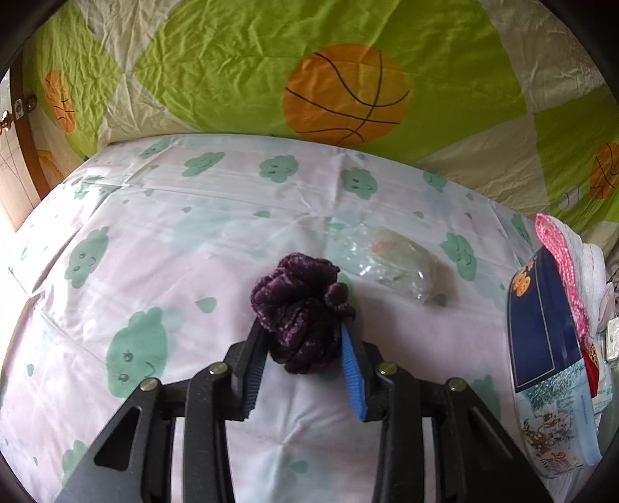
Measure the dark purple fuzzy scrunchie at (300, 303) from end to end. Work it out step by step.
Physical size ~ 6.0 cm
Endpoints: (284, 257), (326, 365)
Size in pixels = sqrt((326 - 284)**2 + (365 - 257)**2) = 116 px
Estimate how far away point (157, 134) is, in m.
0.296
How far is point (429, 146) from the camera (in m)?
0.260
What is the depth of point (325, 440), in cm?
9.3
